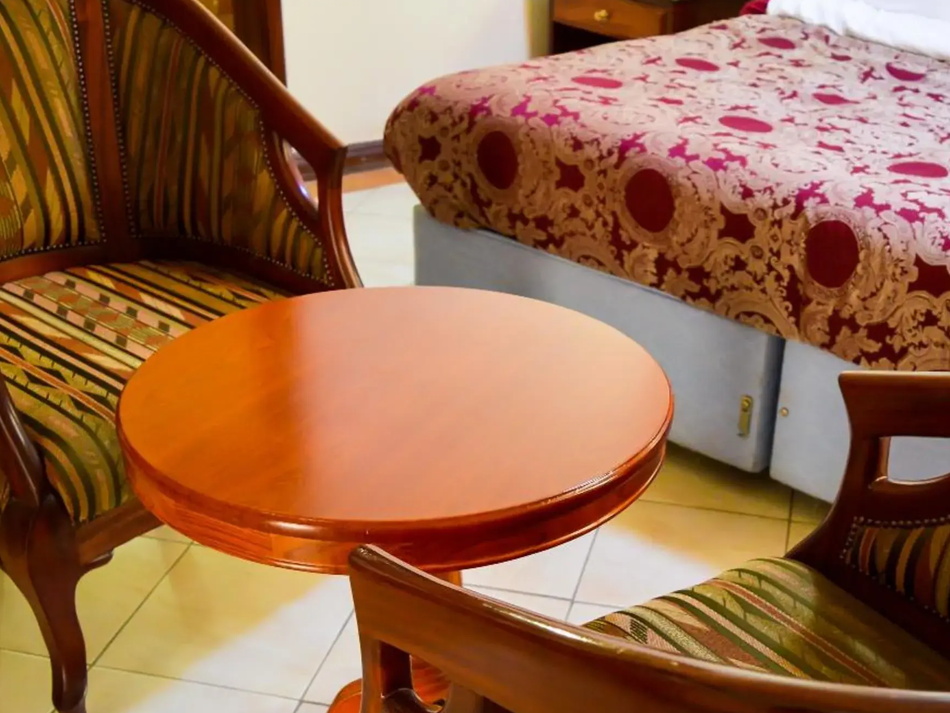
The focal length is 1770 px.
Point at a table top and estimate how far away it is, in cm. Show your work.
Position in the image: (394, 429)
Edge pixels: (124, 439), (669, 419)
Span in the image = sqrt((669 - 124)**2 + (439 - 419)**2) = 545 px
Actual span ~ 54.0 cm
Distance from the camera = focal length * actual span / span in the image = 1770 * 54.0 / 545 = 175.4 cm
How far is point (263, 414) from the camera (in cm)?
175.9
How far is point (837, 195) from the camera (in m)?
2.393
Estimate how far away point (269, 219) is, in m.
2.307
